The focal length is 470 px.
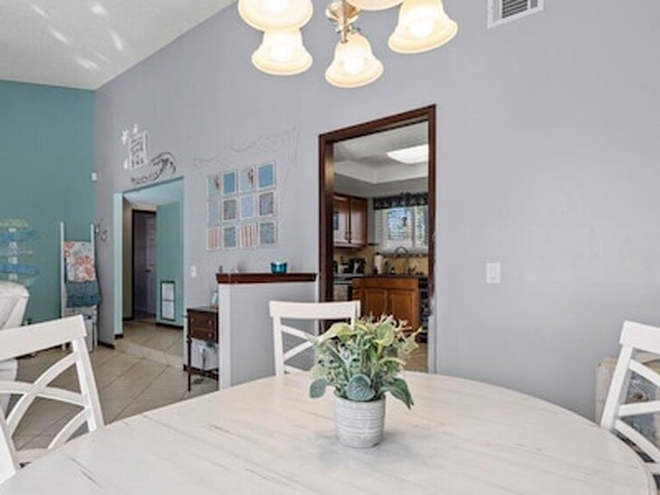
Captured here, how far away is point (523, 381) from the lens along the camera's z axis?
2.63 metres

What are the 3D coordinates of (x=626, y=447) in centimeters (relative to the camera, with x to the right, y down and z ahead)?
(66, 45, 110)

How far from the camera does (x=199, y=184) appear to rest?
15.3 ft

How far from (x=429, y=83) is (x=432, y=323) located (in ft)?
4.94

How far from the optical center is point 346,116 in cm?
345

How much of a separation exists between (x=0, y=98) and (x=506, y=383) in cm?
653

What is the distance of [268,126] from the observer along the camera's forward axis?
157 inches

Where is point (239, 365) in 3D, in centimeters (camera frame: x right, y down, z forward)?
(-65, 83, 318)

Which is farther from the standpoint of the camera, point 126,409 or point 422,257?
point 422,257

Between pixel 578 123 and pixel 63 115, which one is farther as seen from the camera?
pixel 63 115

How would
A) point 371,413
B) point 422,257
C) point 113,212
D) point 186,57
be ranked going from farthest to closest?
1. point 422,257
2. point 113,212
3. point 186,57
4. point 371,413

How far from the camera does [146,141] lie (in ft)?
17.6

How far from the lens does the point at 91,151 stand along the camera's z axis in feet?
20.6

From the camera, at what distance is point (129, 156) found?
223 inches

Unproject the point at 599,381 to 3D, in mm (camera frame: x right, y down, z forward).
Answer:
(1208, 612, 2215)

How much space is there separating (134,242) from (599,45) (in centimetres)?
800

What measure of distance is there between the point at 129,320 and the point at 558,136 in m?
7.67

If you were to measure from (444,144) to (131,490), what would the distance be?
2633 millimetres

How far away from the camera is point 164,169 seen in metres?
5.05

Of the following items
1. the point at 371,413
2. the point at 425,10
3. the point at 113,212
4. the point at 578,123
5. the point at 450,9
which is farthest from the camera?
the point at 113,212

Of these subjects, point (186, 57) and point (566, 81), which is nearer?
point (566, 81)

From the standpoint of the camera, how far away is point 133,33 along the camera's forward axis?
4.76m

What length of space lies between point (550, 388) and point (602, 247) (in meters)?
0.77
